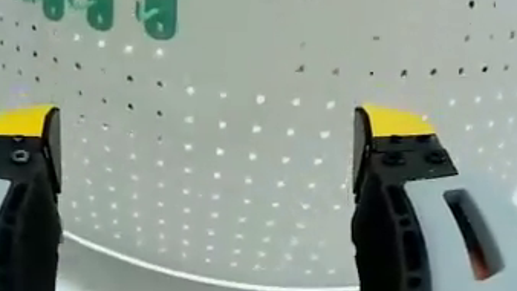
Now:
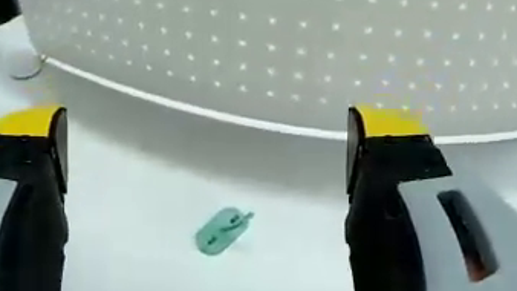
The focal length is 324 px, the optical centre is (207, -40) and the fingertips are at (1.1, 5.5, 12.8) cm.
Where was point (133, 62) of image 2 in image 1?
[78, 203]
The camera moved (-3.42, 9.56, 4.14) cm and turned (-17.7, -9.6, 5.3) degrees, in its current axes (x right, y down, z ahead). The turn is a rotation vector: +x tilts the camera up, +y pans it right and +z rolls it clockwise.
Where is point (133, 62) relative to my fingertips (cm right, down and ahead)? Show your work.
In image 1: (78, 203)
Lens distortion: too large to triangulate
Depth ~ 33.3 cm
Right of the camera ~ -7.9 cm
Down from the camera ~ 10.9 cm
From the fingertips = (right, down, depth) - fingertips = (-7.9, 10.9, 33.3) - (1.1, 5.5, 12.8) = (-9.0, 5.4, 20.5) cm
Between the fingers? no
